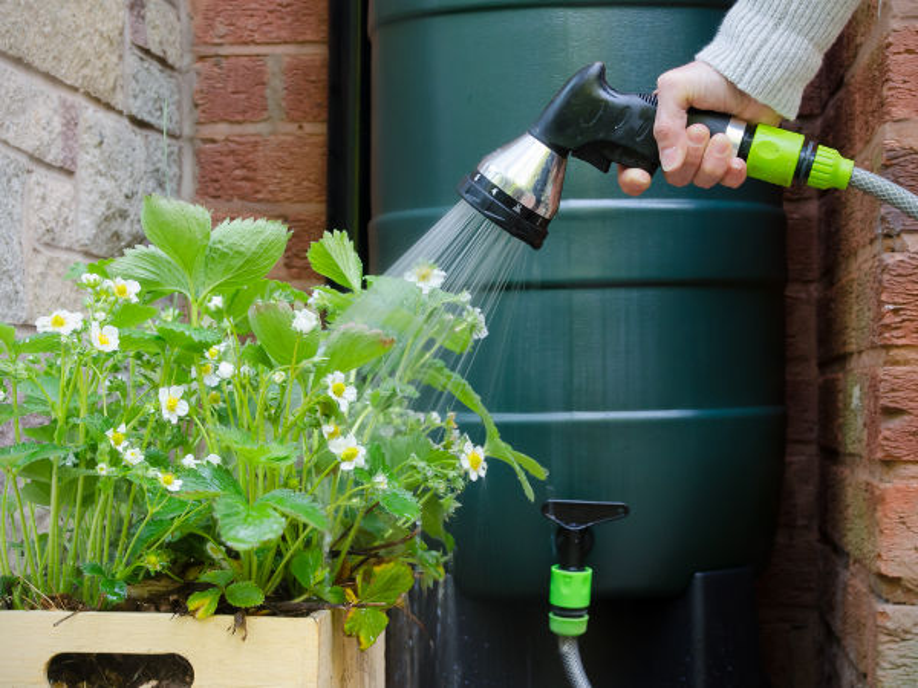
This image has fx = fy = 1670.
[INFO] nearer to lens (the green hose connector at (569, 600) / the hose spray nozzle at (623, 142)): hose spray nozzle
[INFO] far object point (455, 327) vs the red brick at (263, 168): red brick at (263, 168)
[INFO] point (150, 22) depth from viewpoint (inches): 57.3
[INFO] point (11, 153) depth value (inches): 46.8
